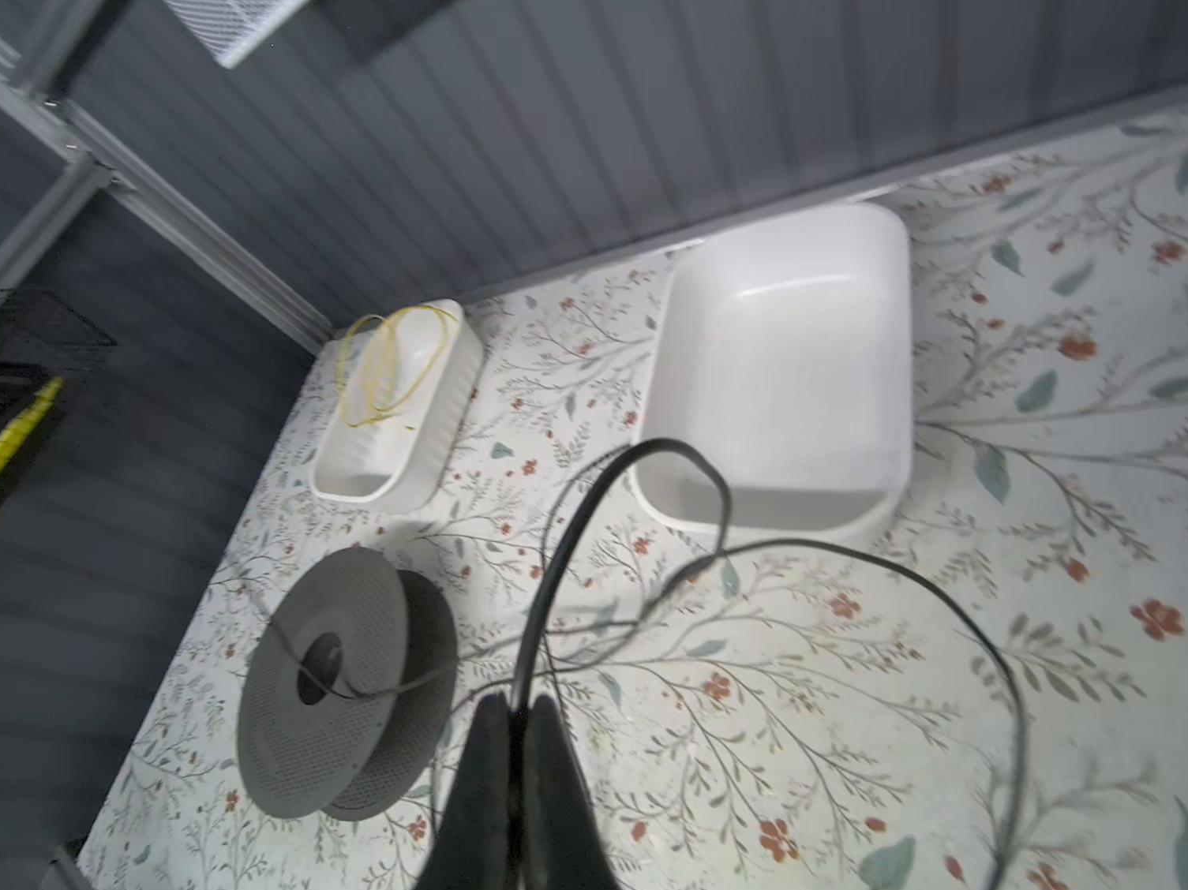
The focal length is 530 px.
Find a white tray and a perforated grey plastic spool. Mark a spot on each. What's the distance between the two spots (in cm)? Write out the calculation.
White tray: at (781, 364), depth ≈ 41.9 cm
Perforated grey plastic spool: at (417, 719), depth ≈ 44.6 cm
Gap across the image ≈ 40.2 cm
Depth gap = 44.6 − 41.9 = 2.7 cm
Straight-line distance = √(gap across the image² + depth gap²) = √(40.2² + 2.7²) = 40.3 cm
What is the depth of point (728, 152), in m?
0.504
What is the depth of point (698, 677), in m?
0.348
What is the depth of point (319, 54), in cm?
53.0
